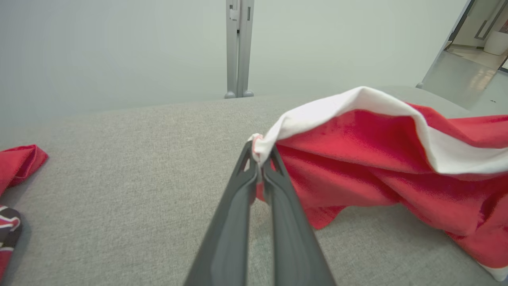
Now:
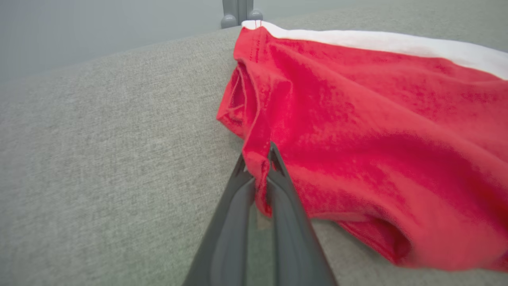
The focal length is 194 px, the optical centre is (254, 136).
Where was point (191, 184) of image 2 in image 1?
[202, 153]
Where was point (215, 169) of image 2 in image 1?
[212, 149]
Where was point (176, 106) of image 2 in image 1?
[197, 127]
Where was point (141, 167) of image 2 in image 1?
[181, 147]
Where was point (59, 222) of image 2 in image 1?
[144, 161]
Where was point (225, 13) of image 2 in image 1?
[228, 90]
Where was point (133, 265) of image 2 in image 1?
[176, 175]
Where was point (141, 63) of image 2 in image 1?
[180, 110]
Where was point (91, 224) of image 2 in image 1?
[158, 163]
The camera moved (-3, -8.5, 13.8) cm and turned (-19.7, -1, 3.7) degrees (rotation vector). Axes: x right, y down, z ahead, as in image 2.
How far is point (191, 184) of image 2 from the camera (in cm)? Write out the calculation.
Match in image 1: (202, 153)
Lens distortion: small
Without the rotation = (202, 153) rotated by (19.7, 1, -3.7) degrees = (203, 89)
Disparity in y = 89 − 184 = -95 px
Pixels from centre = 89 − 136 = -47 px
Depth = (focal length × move down − pixels from centre × move ahead) ÷ disparity = (194 × (-8.5) − (-47) × 13.8) ÷ (-95) = (-1649 − (-648.6)) ÷ (-95) = -1000.4 ÷ (-95) = 10.5 cm
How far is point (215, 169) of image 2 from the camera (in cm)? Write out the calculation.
Match in image 1: (212, 149)
Lens distortion: small
Without the rotation = (212, 149) rotated by (19.7, 1, -3.7) degrees = (213, 84)
Disparity in y = 84 − 169 = -85 px
Pixels from centre = 84 − 136 = -52 px
Depth = (focal length × move down − pixels from centre × move ahead) ÷ disparity = (194 × (-8.5) − (-52) × 13.8) ÷ (-85) = (-1649 − (-717.6)) ÷ (-85) = -931.4 ÷ (-85) = 11.0 cm
